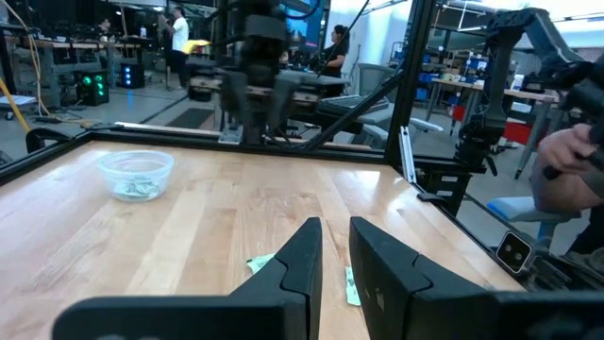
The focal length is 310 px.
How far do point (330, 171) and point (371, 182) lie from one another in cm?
9.7

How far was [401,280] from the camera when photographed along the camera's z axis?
63mm

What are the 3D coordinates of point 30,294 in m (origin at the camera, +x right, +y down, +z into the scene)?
(-0.258, 0.114, 0.285)

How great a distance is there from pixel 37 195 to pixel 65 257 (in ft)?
0.598

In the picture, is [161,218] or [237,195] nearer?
[161,218]

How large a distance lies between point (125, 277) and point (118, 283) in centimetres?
1.0

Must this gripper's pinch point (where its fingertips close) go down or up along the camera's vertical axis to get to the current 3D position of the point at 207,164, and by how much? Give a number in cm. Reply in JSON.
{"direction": "up", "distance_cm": 3.8}

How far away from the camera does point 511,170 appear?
11.546 feet

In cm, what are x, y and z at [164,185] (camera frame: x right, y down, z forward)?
(-23.1, 2.0, 50.3)

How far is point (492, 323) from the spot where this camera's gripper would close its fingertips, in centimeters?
7.4

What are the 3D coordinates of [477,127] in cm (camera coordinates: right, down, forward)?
(45.5, -12.0, 80.1)

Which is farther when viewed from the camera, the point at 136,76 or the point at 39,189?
the point at 136,76

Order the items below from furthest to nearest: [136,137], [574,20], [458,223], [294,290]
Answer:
[574,20] > [136,137] > [458,223] > [294,290]

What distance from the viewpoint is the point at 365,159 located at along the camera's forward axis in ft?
2.668

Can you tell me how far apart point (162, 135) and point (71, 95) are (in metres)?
3.954

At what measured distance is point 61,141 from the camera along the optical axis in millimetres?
637

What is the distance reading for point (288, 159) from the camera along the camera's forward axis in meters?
0.763

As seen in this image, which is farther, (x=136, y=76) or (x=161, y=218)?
(x=136, y=76)

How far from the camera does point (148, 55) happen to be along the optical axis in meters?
4.309

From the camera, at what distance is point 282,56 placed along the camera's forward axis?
40.1cm

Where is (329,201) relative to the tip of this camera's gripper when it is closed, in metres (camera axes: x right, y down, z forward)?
(0.036, 0.033, 0.453)

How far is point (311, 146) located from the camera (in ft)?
2.628

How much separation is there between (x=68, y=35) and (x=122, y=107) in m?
1.032

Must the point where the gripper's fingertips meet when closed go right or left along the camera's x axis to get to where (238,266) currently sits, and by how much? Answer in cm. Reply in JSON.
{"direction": "left", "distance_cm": 8.9}

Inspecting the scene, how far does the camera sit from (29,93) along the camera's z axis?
11.315 ft

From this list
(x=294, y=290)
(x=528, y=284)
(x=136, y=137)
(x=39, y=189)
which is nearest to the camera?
(x=294, y=290)

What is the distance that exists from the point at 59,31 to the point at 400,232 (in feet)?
15.176
